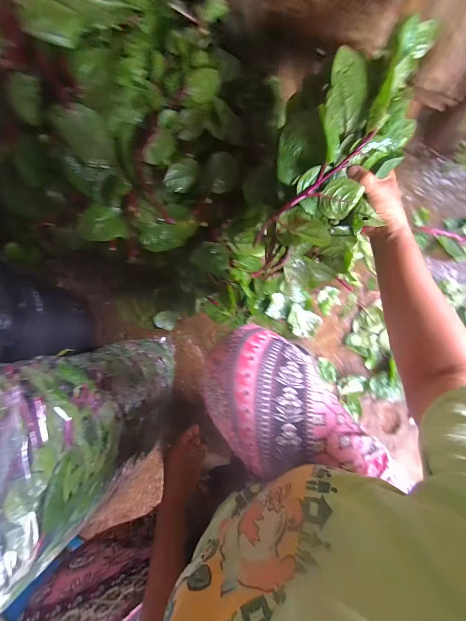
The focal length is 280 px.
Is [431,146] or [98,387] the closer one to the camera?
[98,387]

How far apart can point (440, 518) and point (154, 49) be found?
68.8cm

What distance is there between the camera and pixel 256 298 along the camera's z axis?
74.7 cm

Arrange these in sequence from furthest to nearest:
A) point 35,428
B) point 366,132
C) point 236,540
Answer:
point 366,132 → point 35,428 → point 236,540

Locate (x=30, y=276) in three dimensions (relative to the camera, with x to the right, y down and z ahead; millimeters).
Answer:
(-428, -71, 596)

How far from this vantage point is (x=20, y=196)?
50.4 centimetres

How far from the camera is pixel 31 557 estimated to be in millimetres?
338

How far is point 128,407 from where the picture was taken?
0.505m

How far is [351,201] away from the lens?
0.402m

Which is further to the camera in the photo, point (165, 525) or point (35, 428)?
point (165, 525)

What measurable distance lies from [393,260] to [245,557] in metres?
0.399

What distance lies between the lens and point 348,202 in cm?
40.4

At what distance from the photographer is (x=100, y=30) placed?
40.6 cm

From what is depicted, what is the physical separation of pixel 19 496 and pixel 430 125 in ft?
3.845

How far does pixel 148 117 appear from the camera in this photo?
467 mm

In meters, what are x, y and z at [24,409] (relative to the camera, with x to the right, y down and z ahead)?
(-0.258, 0.123, 0.348)

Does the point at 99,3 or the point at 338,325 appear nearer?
the point at 99,3

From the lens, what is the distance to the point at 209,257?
56.1 cm

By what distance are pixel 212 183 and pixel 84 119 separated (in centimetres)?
21.5

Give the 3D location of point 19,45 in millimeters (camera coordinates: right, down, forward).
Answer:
(-270, -335, 356)

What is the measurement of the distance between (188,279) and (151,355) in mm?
212

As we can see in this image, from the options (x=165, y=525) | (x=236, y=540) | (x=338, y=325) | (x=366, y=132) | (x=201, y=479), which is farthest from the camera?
(x=338, y=325)

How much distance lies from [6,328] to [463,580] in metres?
0.617
